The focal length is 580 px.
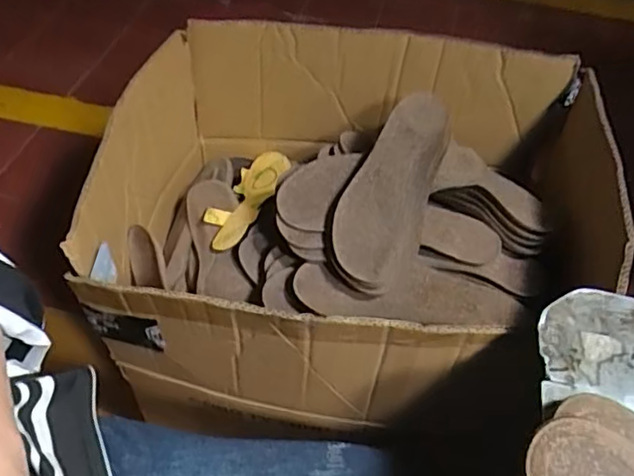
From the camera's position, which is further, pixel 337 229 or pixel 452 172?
pixel 452 172

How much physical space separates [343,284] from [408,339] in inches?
6.72

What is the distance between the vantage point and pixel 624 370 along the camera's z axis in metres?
0.40

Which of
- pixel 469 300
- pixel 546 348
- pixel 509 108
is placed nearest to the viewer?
pixel 546 348

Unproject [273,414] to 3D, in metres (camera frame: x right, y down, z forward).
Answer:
(-0.046, 0.187, 0.609)

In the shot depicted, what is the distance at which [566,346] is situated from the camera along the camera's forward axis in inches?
15.95

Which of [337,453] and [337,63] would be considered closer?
[337,453]

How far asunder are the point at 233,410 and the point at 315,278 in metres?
0.17

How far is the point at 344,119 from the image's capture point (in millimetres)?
819

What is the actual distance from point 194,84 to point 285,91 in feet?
0.41

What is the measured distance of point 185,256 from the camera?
2.423ft

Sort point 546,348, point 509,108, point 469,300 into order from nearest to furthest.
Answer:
point 546,348
point 469,300
point 509,108

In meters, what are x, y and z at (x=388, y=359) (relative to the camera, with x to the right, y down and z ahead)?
(0.061, 0.102, 0.487)

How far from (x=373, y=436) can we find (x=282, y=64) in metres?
0.47

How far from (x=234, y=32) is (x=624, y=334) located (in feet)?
1.75

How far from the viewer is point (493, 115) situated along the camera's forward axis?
0.79m

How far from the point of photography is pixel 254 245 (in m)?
0.70

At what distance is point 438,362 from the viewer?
487 mm

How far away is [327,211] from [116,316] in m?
0.26

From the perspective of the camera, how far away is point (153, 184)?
74.8 cm

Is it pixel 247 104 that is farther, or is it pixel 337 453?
pixel 247 104

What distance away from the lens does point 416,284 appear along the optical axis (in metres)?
0.63

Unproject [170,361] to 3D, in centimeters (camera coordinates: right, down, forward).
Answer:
(-14.6, 12.3, 57.0)
